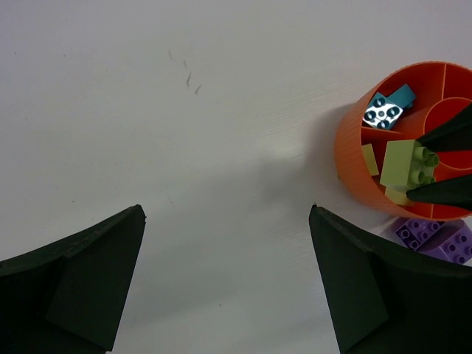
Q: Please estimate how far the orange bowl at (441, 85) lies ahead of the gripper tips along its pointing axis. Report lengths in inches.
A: 6.1 inches along the approach axis.
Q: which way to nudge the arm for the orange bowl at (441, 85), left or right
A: Right for the orange bowl at (441, 85).
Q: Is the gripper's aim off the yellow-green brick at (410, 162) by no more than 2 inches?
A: No.
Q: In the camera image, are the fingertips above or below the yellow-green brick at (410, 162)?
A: The fingertips appear below the yellow-green brick at (410, 162) in the camera image.
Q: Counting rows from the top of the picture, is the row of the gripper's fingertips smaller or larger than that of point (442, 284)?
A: The row number is smaller for the gripper's fingertips.
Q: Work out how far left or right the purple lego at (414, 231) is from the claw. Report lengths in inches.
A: Should be 8.2 inches to the right.
